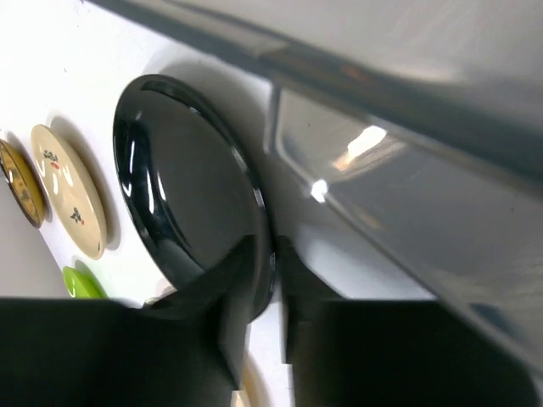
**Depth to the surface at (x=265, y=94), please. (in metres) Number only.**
0.144

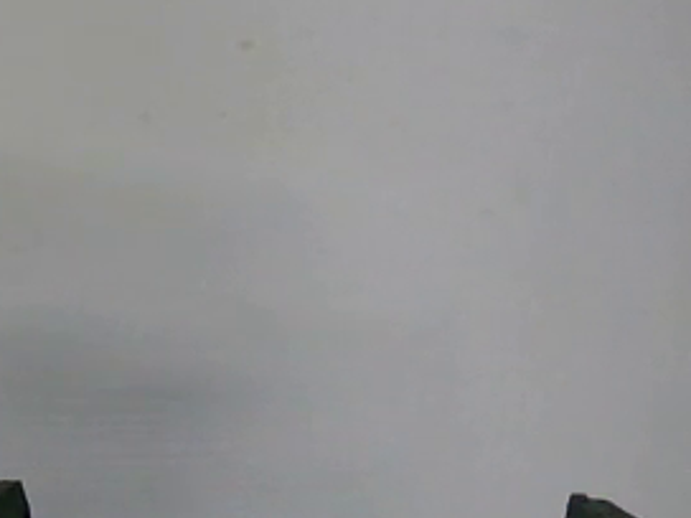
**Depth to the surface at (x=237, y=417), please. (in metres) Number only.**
0.316

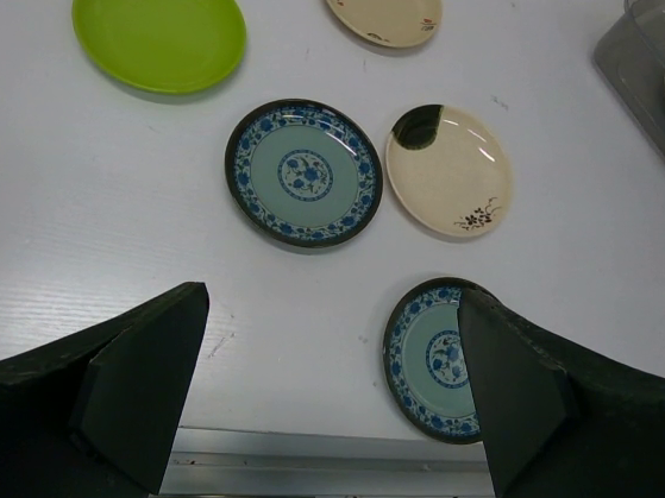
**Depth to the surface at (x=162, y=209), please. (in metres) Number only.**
0.400

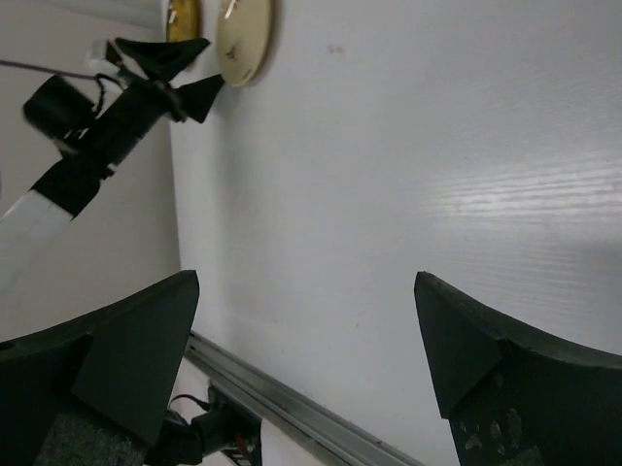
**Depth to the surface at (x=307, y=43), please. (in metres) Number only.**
0.414

